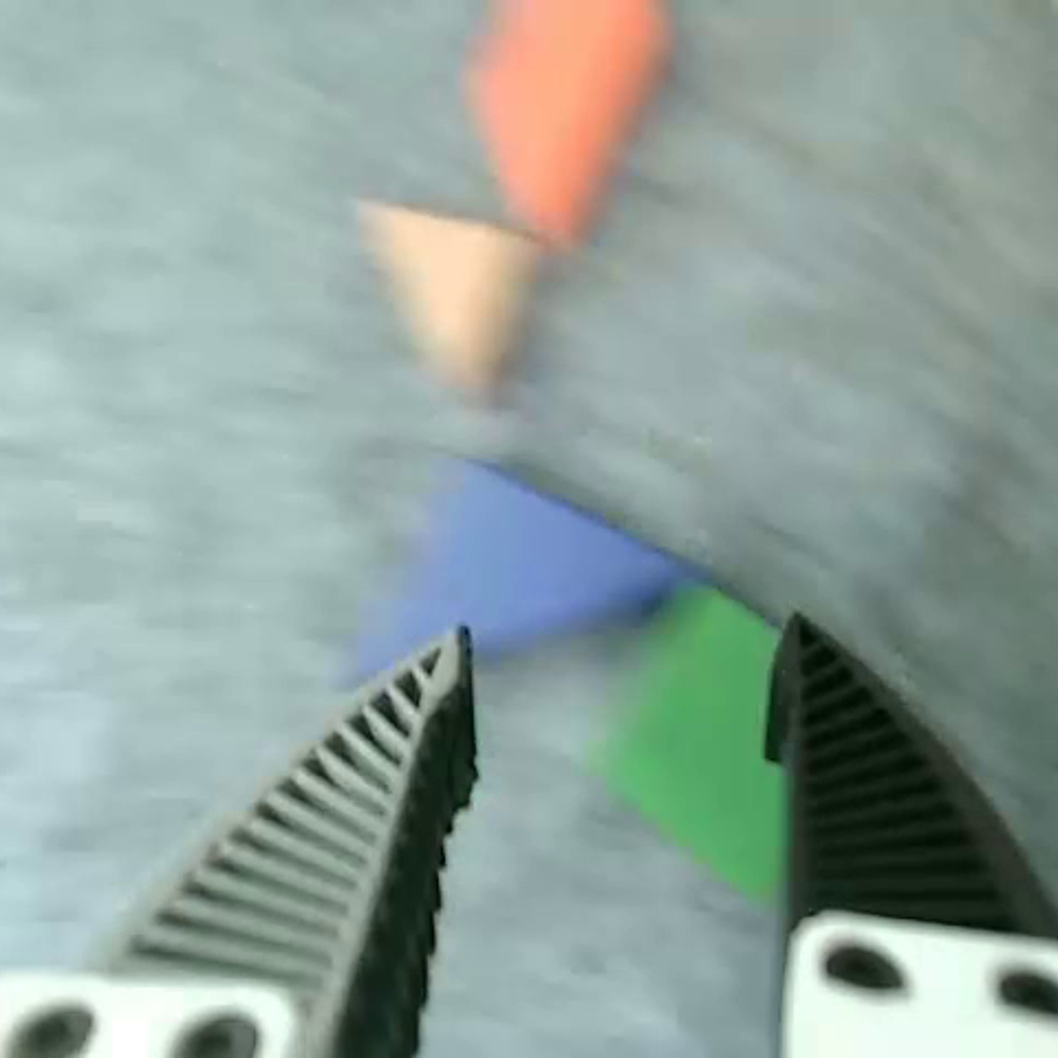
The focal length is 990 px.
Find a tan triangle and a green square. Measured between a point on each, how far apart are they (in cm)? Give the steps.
Tan triangle: at (450, 276), depth ~ 17.8 cm
Green square: at (704, 739), depth ~ 14.7 cm
Difference in the image plane ~ 8.7 cm
Depth difference = 17.8 - 14.7 = 3.1 cm
Total distance = sqrt(difference in the image plane**2 + depth difference**2) = sqrt(8.7**2 + 3.1**2) = 9.2 cm
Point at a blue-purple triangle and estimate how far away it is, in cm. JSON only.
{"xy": [516, 578], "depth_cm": 16.3}
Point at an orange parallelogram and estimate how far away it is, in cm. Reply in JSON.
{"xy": [567, 78], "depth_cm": 17.9}
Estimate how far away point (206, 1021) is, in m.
0.071
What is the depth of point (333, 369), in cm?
19.1
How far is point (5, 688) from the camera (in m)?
0.199
